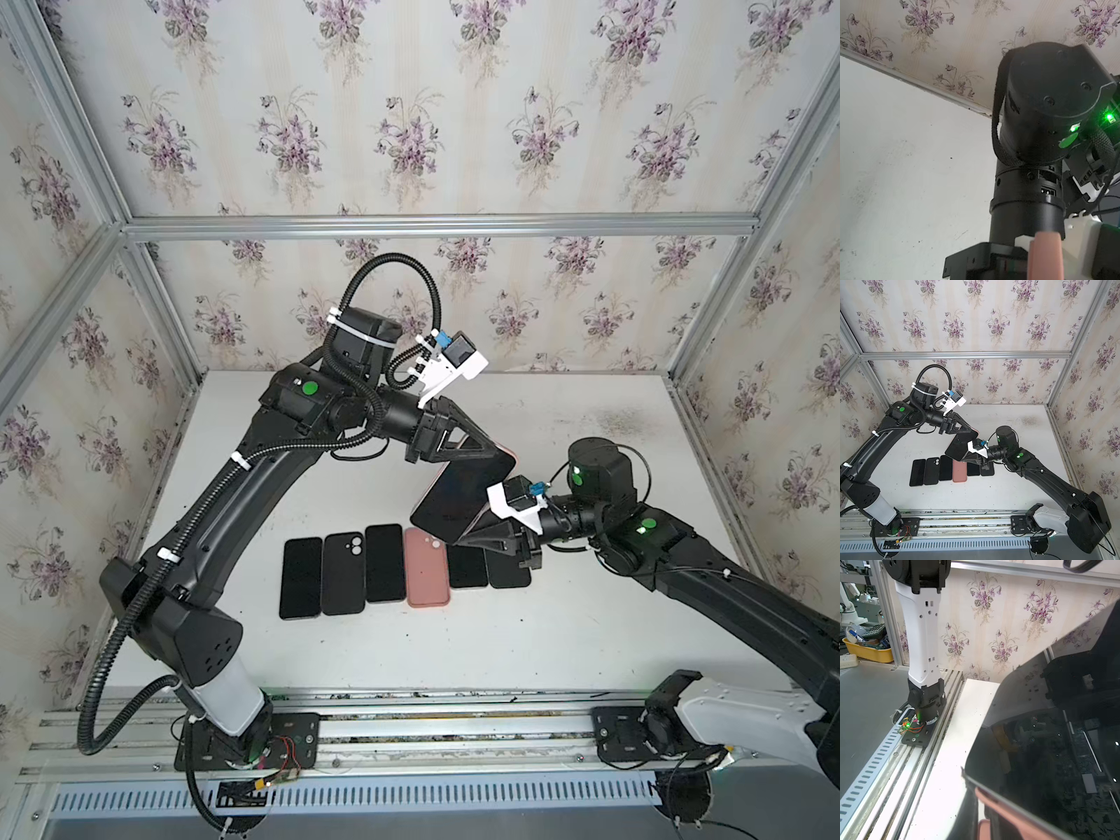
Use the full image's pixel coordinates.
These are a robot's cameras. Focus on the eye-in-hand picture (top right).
Can you tell if pixel x=1068, y=93 is more than 30 centimeters away from the camera? (Y/N)
N.

If you stretched a string from pixel x=1037, y=237 straight to pixel x=1043, y=265, how long would it be (cm)?
0.8 centimeters.

How far from the camera would you say pixel x=1040, y=103 is (cm)?
17.2 centimeters.

From where this photo was taken, how far away is pixel x=908, y=66 (cm)?
77.0 centimeters.

I'd like the distance from the camera to pixel x=1037, y=237. (Unit: cm)
8.0 centimeters.

Which one is less deep in the scene, pixel x=1025, y=54 or pixel x=854, y=98?
Pixel x=1025, y=54.

